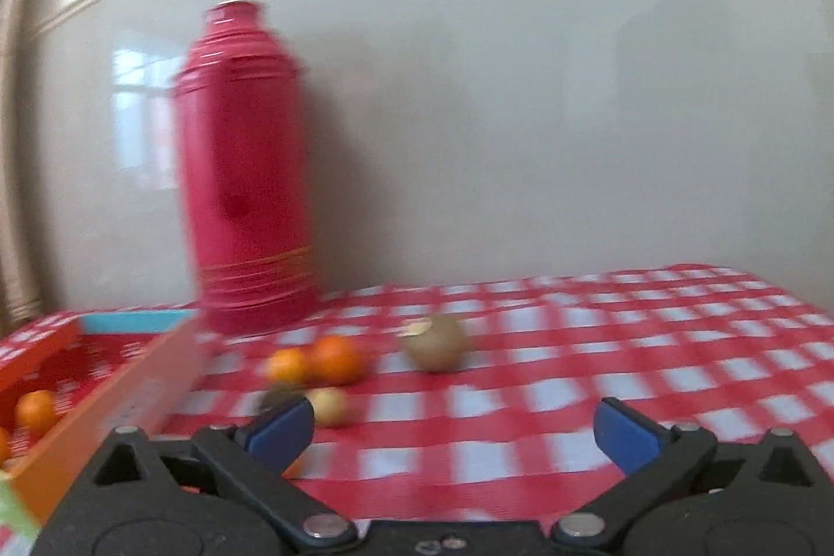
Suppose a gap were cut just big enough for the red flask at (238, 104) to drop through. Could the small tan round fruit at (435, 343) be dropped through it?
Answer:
yes
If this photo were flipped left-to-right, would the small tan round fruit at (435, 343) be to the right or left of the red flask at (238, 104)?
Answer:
left
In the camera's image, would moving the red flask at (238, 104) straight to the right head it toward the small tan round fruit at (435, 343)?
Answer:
yes
